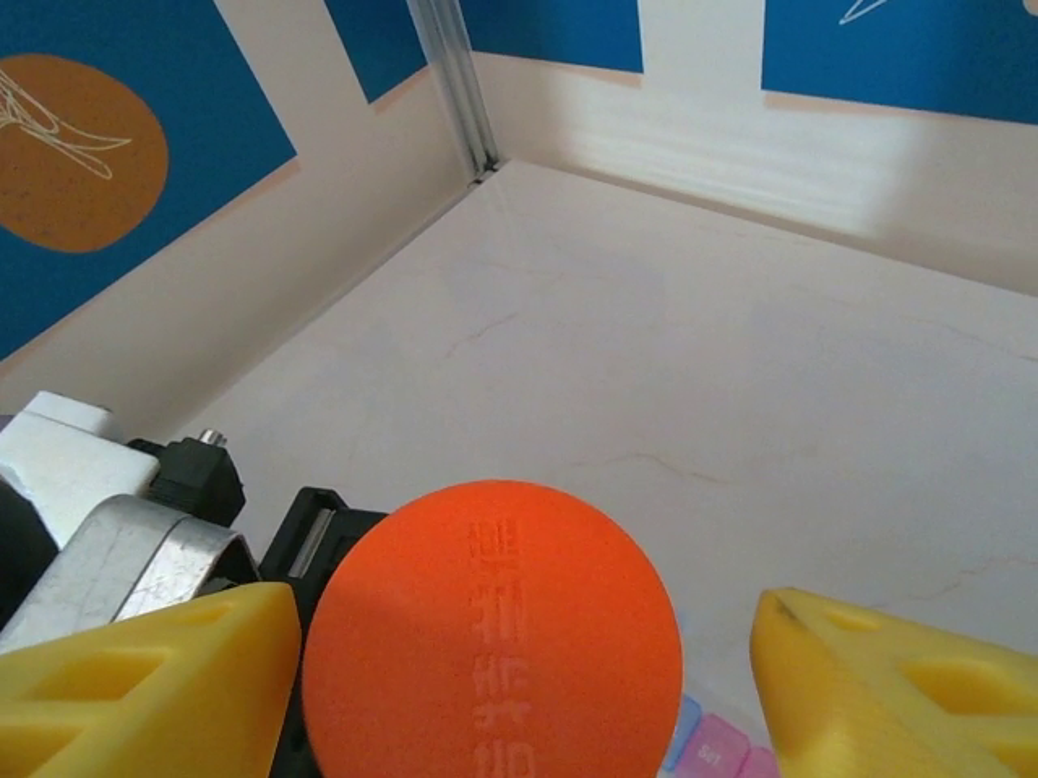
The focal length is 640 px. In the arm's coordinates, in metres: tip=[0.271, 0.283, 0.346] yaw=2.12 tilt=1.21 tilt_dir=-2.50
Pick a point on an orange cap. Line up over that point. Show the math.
Orange cap: at (495, 639)
Going straight down, the gripper lands at: (524, 616)
Gap right in the picture ≈ -0.002 m
Gap up in the picture ≈ -0.007 m
Picture right, in the arm's axes = (cos(yaw), sin(yaw)) = (cos(2.12), sin(2.12)) = (-0.522, 0.853)
Picture up, in the arm's axes = (-sin(yaw), cos(yaw)) = (-0.853, -0.522)
Move = gap right * picture right + gap up * picture up = -0.002 * (-0.522, 0.853) + (-0.007) * (-0.853, -0.522) = (0.007, 0.002) m
Target = tip + move = (0.271, 0.283) + (0.007, 0.002) = (0.278, 0.285) m
Distance to move = sqrt(0.007^2 + 0.002^2) = 0.007 m
Lined up before moving (within 0.02 m)? 0.007 < 0.02, so yes
